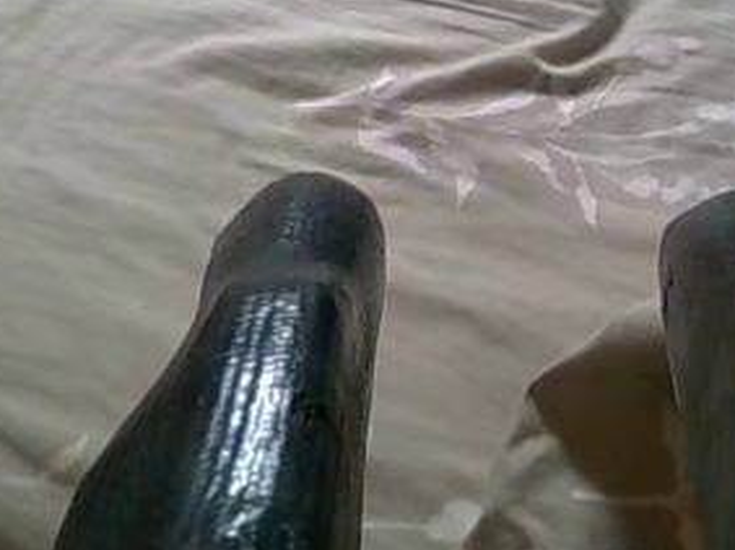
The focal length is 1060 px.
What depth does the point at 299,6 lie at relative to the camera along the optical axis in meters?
0.492

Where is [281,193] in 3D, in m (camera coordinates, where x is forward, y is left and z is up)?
(0.098, 0.008, 0.008)

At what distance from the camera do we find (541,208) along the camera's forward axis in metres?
0.409

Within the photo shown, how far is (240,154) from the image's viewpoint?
0.437 metres

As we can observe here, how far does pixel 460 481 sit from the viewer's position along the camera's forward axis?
13.36 inches

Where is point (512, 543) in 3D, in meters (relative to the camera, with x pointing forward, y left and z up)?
(0.316, -0.044, -0.080)

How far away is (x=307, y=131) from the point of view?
1.455 feet

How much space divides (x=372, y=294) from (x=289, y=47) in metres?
0.401

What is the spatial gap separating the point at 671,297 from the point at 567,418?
0.227m

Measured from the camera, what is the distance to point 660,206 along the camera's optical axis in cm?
40.6

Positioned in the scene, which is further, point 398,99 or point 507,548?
point 398,99

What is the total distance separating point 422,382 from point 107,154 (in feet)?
0.569

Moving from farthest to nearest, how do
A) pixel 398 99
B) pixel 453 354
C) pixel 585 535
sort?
pixel 398 99, pixel 453 354, pixel 585 535

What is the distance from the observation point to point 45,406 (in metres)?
0.370

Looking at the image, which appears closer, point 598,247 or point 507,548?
point 507,548

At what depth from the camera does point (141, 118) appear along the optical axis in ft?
1.483

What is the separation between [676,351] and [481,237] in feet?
1.000

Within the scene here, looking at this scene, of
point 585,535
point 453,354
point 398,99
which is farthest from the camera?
point 398,99

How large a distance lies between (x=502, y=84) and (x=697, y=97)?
3.38 inches

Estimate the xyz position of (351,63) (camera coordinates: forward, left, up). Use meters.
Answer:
(0.466, 0.007, 0.096)

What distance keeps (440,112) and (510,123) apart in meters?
0.031

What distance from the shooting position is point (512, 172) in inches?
16.63
